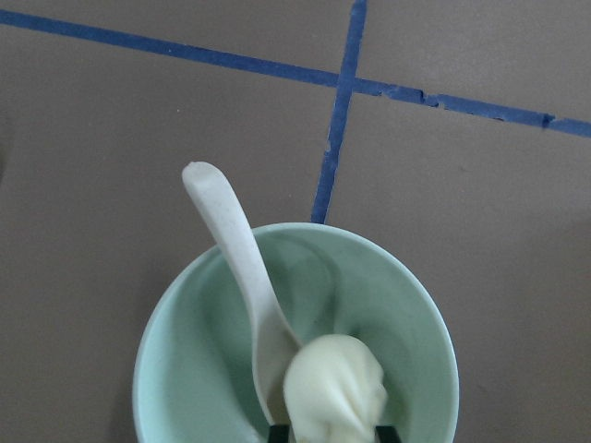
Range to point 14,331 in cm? 24.1
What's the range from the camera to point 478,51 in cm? 27.4
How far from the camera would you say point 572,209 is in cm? 25.7
